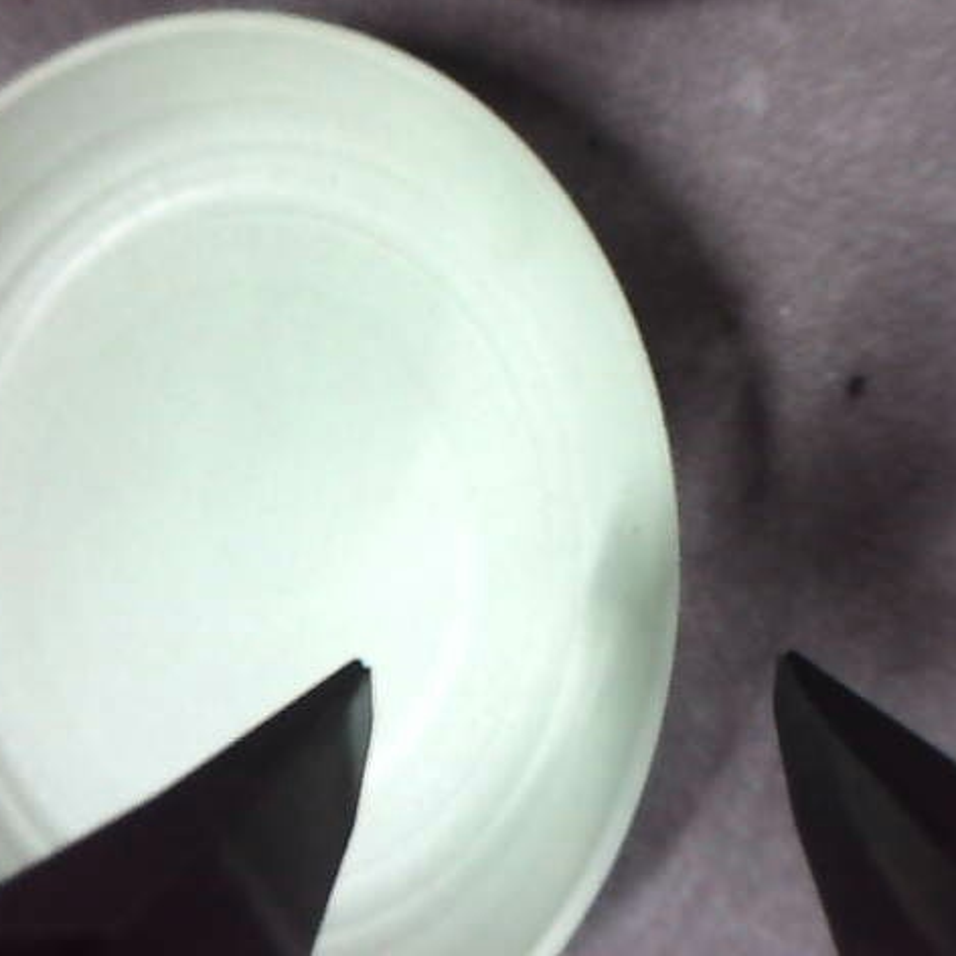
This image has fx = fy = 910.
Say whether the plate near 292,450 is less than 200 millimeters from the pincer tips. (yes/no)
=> yes
